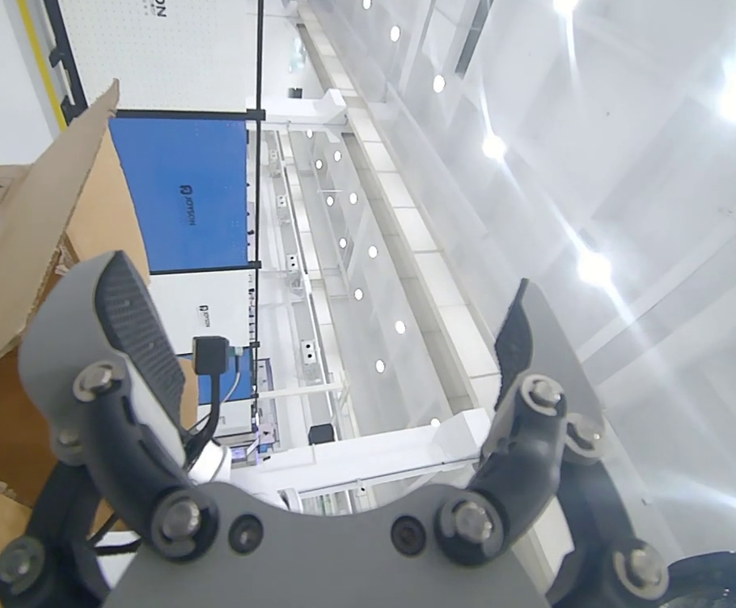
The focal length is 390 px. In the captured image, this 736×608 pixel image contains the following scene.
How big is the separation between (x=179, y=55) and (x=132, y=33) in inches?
9.90

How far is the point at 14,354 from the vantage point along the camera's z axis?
47.4 centimetres

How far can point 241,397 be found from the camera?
5.520 meters

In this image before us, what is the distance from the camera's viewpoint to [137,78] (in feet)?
6.313

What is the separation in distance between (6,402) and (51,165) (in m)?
0.368

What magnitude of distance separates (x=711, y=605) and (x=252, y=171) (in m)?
2.859

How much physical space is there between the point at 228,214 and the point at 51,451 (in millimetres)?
2676

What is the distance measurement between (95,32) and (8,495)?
94.59 inches

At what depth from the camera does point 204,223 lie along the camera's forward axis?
286.9 cm

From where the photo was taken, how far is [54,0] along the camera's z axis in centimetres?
152.4

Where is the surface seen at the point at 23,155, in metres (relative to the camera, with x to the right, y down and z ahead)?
(-1.603, -0.681, 1.534)

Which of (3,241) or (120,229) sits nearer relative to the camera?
(3,241)

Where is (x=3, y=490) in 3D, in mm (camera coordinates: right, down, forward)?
(-258, 135, 251)

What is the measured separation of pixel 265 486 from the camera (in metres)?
6.189

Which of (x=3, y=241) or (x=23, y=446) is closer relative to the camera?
(x=3, y=241)

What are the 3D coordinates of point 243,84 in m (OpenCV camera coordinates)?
(-0.741, -1.314, 2.125)

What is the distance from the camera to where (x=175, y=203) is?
265.3 centimetres

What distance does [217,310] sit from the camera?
3.760 meters

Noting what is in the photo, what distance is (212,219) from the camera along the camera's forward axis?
2.865 meters

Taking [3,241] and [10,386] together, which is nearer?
[3,241]

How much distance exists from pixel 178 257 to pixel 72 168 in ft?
10.469
